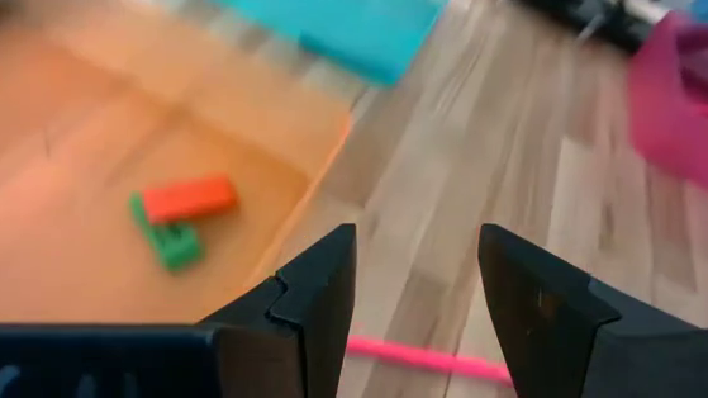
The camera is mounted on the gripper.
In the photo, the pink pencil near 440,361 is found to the right of the gripper.
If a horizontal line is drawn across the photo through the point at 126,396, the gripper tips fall above it.
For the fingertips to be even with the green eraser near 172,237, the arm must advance 10 cm.
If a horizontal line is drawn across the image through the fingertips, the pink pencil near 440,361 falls below it.
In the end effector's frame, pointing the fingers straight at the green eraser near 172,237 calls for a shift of 13 cm to the left and 5 cm down.
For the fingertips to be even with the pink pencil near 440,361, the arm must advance 9 cm.
